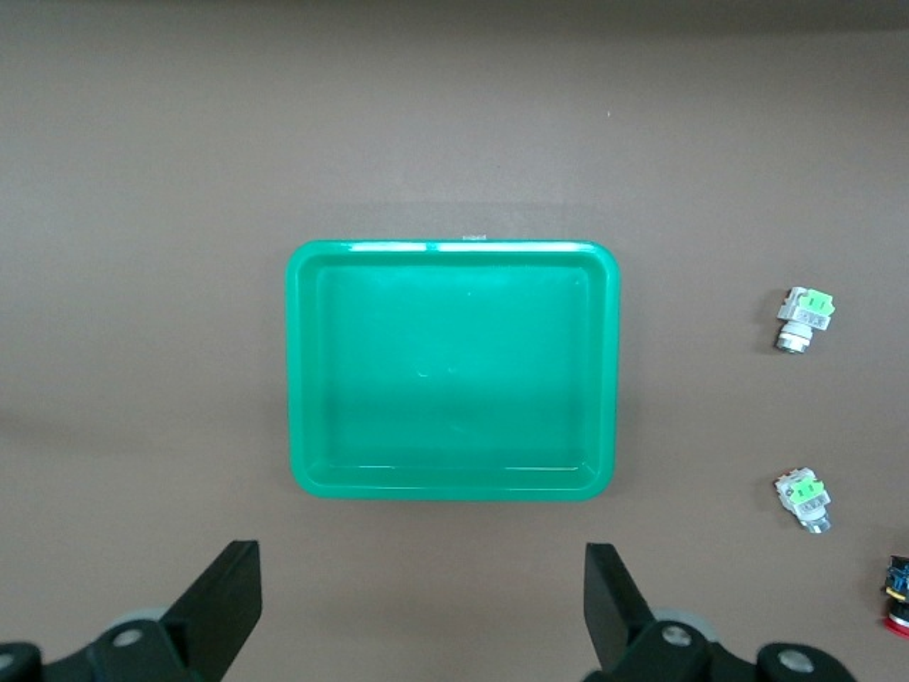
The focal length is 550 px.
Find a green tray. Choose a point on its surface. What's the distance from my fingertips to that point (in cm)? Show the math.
Where the fingertips would meet: at (424, 555), depth ≈ 16.4 cm
Green tray: at (452, 365), depth ≈ 58.6 cm
Ahead = object depth − fingertip depth = 58.6 − 16.4 = 42.2 cm
Right of the fingertips ≈ 0.3 cm
Down from the fingertips ≈ -4.2 cm
Total distance = √(ahead² + right² + down²) = √(42.2² + 0.3² + (-4.2)²) = 42.4 cm
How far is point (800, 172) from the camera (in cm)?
55.1
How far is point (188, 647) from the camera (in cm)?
11.2
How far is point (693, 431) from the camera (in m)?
0.590
